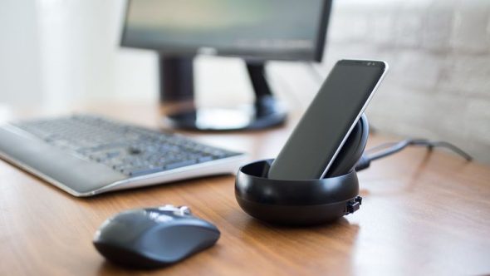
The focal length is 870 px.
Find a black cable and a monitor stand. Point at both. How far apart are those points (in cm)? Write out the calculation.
Black cable: at (402, 146), depth ≈ 95.1 cm
Monitor stand: at (208, 115), depth ≈ 126.0 cm
Difference across the image ≈ 22.8 cm
Depth difference = 126.0 − 95.1 = 30.9 cm
Distance = √(difference across the image² + depth difference²) = √(22.8² + 30.9²) = 38.4 cm
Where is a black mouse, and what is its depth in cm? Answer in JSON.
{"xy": [153, 237], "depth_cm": 63.2}
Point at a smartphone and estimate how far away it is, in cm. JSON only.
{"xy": [328, 120], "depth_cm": 75.5}
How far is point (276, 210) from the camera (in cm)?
70.5
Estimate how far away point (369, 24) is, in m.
1.193
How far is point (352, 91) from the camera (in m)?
0.755
